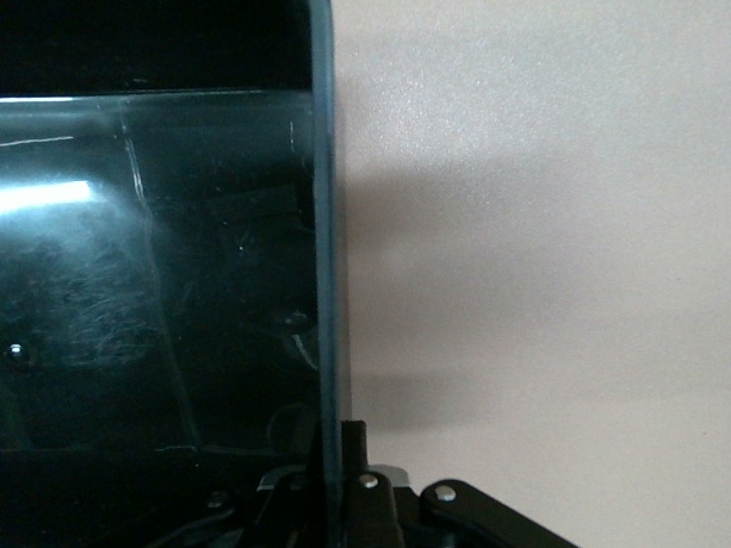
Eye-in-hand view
Q1. Estimate how far from the lens the surface at 412,181 is. (Unit: inches)
A1. 7.1 in

Q2. What's the spatial distance between the surface at 412,181 and the surface at 705,190? (Unit: inches)
A2. 4.4 in

Q3. Estimate how far from the lens the surface at 28,475 is. (Unit: inches)
A3. 9.0 in

Q4. Between the surface at 705,190 and the surface at 377,502, which is at greater depth?
A4. The surface at 705,190

Q5. Tell me the distance between the surface at 28,475 and the surface at 152,99. (Unit: inches)
A5. 7.6 in

